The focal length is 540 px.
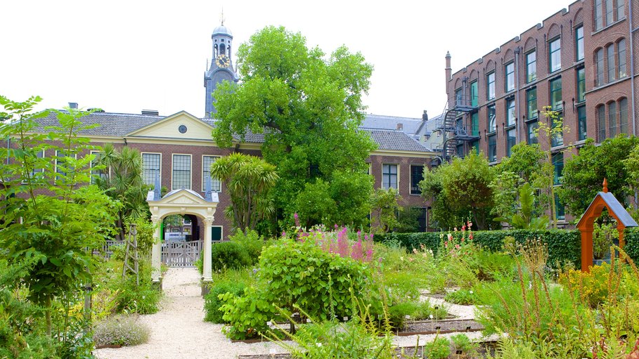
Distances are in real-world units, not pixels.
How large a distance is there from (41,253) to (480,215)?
96.3 ft

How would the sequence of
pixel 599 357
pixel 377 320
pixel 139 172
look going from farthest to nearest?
pixel 139 172
pixel 377 320
pixel 599 357

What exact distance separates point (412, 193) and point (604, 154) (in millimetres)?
18880

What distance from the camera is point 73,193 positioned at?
4.96 metres

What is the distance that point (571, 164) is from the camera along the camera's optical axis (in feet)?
76.0

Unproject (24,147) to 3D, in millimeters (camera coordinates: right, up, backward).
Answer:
(-2625, 289, -4897)

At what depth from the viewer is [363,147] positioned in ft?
104

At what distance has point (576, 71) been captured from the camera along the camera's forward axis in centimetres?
3042

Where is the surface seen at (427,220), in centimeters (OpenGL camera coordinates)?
(805, -305, -4044)

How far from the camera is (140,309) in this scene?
36.1 feet

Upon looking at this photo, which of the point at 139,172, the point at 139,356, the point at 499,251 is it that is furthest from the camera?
the point at 139,172

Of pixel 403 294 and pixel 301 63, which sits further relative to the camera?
pixel 301 63

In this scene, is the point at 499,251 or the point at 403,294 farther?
the point at 499,251

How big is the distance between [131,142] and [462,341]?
32.6 m

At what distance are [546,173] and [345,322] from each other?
67.4 ft

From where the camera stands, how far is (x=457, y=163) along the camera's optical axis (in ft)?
98.5

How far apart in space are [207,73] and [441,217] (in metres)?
34.0

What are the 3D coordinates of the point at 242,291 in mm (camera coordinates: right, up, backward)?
(-1362, -1970, -9606)

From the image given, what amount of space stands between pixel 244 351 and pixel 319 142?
23.1m

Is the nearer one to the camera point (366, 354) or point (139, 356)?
point (366, 354)

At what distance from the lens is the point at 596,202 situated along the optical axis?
12.2 metres

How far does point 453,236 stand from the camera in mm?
20213

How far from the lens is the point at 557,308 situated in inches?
210
